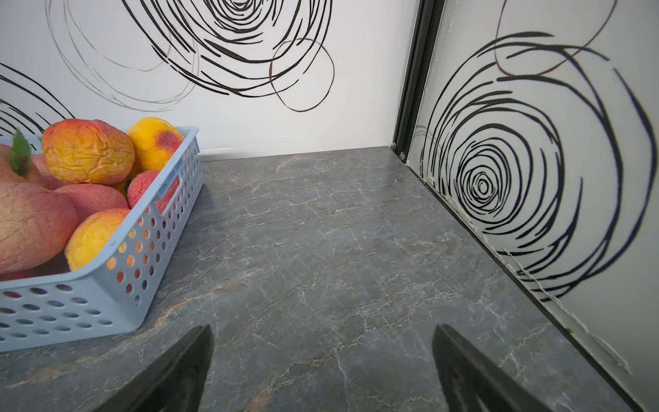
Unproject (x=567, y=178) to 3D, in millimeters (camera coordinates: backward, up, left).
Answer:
(-234, 25, -251)

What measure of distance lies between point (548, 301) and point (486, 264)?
0.286 ft

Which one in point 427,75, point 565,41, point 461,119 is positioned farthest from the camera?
point 427,75

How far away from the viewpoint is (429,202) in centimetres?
33.8

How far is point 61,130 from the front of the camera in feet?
0.72

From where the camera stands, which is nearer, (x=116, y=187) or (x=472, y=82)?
(x=116, y=187)

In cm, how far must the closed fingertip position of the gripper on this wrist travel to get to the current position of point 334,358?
10.9

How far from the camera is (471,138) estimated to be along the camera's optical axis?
35.0 cm

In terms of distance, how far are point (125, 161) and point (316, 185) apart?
242 millimetres

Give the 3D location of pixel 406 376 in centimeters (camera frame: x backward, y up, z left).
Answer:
(-17.4, -12.1, -6.4)

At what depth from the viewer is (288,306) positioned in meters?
0.22

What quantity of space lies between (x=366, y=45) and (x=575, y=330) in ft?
1.57

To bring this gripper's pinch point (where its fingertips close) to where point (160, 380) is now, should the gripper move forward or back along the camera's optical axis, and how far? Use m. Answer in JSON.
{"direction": "back", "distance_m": 0.029}

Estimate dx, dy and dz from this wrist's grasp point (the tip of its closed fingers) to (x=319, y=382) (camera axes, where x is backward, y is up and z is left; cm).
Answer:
(-7.6, -7.2, 0.3)

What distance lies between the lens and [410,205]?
33.3 centimetres

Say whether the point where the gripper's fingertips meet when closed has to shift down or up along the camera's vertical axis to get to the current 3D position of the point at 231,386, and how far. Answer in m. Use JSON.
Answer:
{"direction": "down", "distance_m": 0.074}

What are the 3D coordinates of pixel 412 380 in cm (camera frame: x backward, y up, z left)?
(-17.2, -12.2, -6.7)

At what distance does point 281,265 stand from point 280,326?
6.3cm

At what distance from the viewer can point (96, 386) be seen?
0.554 feet

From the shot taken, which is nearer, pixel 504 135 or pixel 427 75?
pixel 504 135

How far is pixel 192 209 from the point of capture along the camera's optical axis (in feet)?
1.06

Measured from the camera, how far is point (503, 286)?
0.758 ft

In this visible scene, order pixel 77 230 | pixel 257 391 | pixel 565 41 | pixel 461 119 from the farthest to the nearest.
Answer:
1. pixel 461 119
2. pixel 565 41
3. pixel 77 230
4. pixel 257 391

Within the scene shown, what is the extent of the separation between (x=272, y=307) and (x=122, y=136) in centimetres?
24.2

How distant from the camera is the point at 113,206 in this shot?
0.791 feet

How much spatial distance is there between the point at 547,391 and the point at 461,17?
43.3 centimetres

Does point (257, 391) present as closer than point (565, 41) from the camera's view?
Yes
